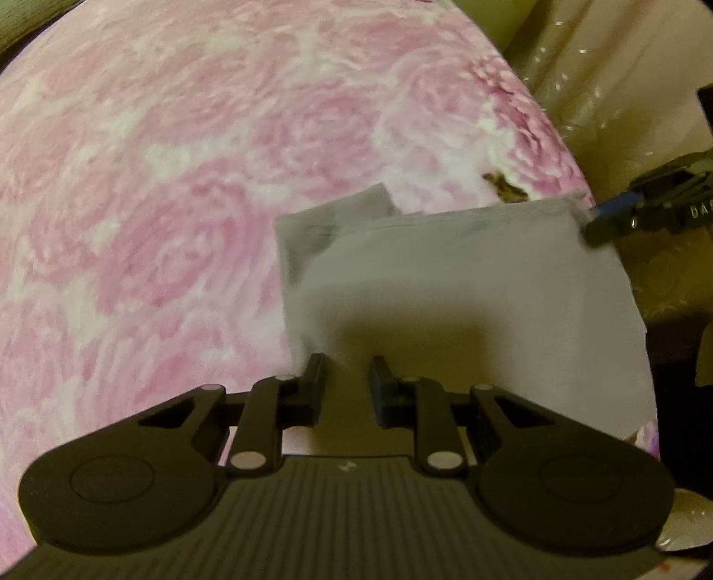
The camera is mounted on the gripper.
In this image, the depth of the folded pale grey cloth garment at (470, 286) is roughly 6.8 inches.
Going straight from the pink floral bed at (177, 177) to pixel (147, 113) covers 3.5 inches.
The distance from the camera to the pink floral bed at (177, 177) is 7.7 inches.
